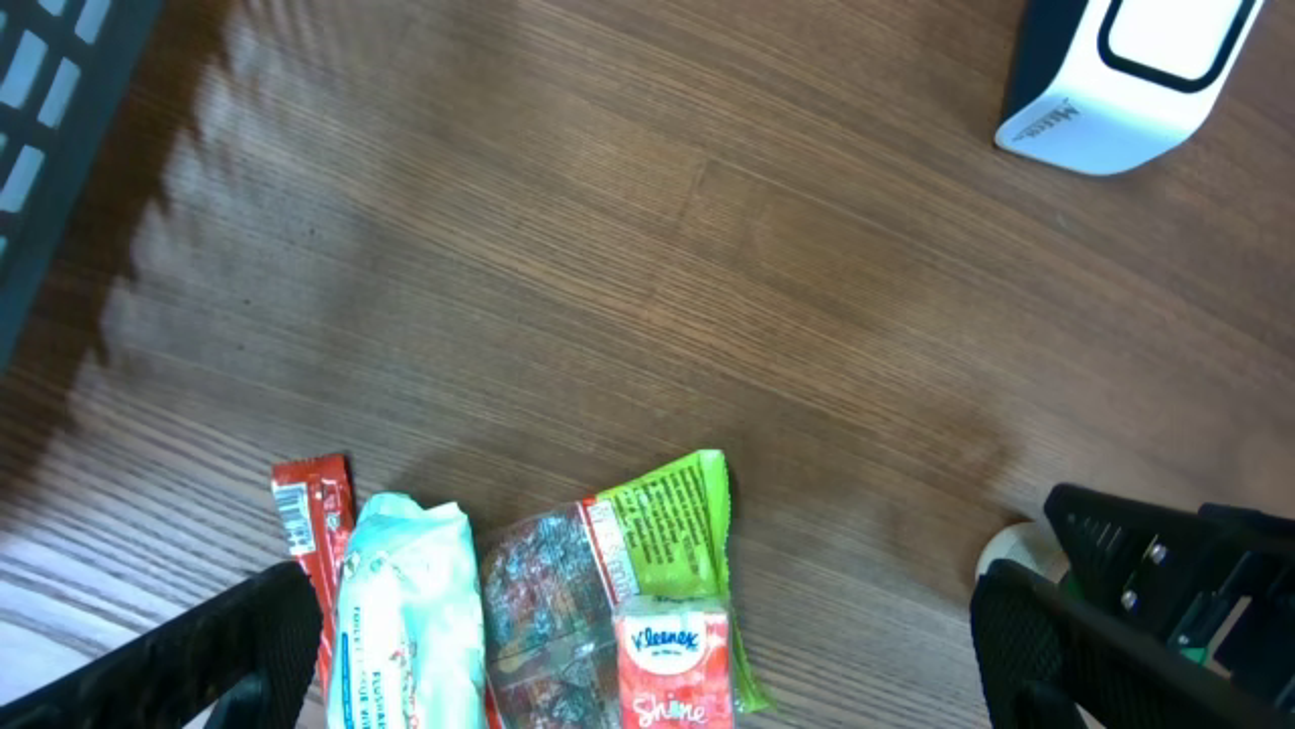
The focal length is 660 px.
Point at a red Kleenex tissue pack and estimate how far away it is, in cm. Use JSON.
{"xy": [668, 665], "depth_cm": 28.3}
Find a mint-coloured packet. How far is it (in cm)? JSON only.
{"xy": [407, 616], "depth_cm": 27.2}
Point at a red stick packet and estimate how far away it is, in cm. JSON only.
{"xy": [310, 509], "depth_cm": 30.9}
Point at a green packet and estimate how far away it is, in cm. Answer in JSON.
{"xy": [668, 525], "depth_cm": 31.5}
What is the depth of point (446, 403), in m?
0.33
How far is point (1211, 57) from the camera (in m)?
0.33
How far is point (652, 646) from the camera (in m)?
0.28
